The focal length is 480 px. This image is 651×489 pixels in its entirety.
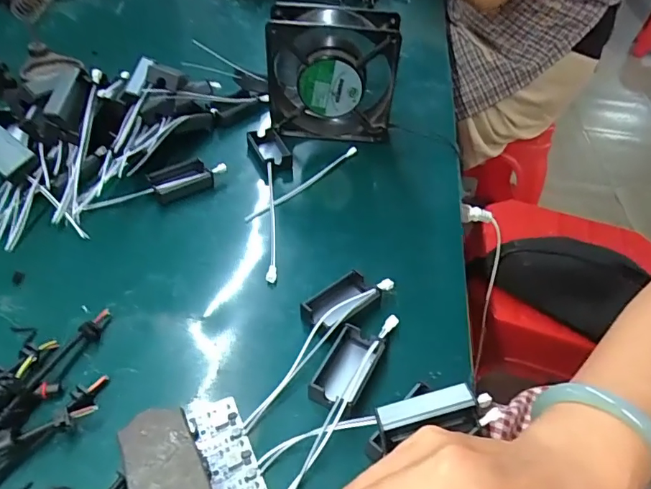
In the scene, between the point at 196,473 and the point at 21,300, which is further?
the point at 21,300

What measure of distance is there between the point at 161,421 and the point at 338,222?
220 millimetres

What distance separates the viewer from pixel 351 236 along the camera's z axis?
39.9 cm

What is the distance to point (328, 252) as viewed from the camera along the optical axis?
14.94 inches

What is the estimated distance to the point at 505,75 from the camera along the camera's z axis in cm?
93.6

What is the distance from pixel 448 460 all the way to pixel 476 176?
146.1 centimetres

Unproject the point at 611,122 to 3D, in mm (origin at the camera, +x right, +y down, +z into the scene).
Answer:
(1272, -541, 2110)

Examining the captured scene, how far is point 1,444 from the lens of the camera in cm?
24.5

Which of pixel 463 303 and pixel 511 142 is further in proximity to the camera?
pixel 511 142

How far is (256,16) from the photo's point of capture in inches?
32.50

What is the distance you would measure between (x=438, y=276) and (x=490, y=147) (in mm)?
795

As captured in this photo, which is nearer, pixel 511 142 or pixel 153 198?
pixel 153 198

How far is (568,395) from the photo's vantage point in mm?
253

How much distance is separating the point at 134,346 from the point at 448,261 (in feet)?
0.768

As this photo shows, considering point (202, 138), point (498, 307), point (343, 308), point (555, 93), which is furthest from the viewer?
point (555, 93)

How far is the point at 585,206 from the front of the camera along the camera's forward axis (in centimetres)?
174.9

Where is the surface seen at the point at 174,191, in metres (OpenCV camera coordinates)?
(-0.132, -0.046, 0.416)

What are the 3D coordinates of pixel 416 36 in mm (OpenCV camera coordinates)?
(186, -426, 974)

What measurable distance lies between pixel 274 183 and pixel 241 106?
122 mm

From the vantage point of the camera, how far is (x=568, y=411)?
0.816ft

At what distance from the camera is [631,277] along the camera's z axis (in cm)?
56.9

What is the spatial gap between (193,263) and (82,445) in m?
0.145

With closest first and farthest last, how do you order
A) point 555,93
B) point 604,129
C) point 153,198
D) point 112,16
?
point 153,198, point 112,16, point 555,93, point 604,129
